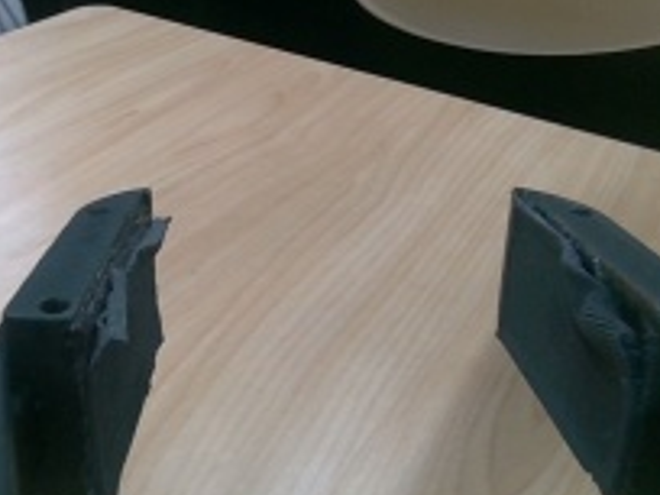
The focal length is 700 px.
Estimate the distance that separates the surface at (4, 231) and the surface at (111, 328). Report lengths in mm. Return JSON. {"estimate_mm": 271}
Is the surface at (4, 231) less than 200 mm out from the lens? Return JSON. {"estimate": false}
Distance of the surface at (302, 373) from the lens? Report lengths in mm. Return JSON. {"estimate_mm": 263}
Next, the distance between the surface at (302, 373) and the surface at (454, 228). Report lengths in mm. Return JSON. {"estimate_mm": 120}
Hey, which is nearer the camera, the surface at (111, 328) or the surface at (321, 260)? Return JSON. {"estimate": "surface at (111, 328)"}
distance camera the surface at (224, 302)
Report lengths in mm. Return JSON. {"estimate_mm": 290}
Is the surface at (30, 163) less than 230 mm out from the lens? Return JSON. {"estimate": false}
